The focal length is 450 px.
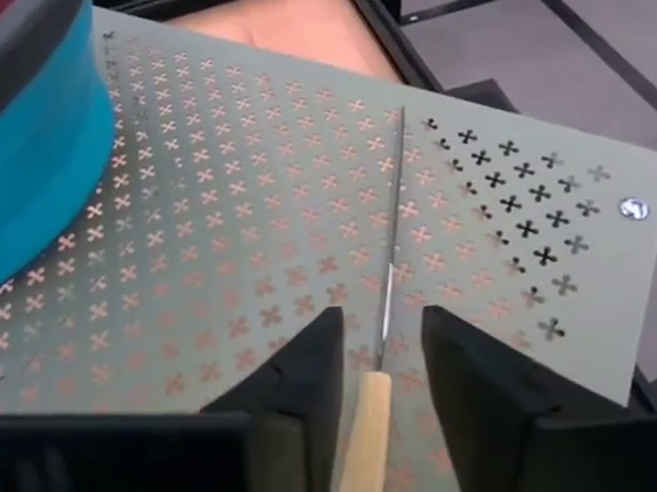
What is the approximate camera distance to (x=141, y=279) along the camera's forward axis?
0.525 feet

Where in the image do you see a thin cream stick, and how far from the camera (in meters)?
(372, 409), 0.126 meters

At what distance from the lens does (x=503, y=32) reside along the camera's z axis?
1663 millimetres

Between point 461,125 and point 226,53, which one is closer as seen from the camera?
point 461,125

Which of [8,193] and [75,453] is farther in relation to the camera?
[8,193]

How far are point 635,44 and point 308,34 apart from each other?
5.295 ft

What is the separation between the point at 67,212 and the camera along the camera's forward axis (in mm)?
157

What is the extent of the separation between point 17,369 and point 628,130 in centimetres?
165.1

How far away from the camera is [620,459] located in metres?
0.041

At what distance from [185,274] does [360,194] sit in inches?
2.76

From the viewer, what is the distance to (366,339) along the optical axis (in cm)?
13.9

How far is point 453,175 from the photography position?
0.549 feet

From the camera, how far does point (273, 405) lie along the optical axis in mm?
60

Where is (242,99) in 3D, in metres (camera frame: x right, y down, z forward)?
(-0.039, -0.067, 0.205)

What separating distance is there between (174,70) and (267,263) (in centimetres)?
12.7

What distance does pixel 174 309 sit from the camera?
0.152 m

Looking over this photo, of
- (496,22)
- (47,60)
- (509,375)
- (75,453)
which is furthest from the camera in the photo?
(496,22)

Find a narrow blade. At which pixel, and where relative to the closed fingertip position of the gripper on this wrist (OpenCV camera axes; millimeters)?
(390, 246), offset (9, -19, 47)

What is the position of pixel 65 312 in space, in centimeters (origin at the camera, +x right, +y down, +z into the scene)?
(-9.2, 2.3, 15.6)
